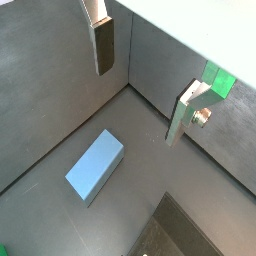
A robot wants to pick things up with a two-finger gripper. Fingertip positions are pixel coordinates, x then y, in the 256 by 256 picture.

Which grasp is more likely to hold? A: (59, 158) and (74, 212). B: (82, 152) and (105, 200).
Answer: B

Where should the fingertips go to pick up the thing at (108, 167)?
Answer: [[93, 140], [110, 190]]

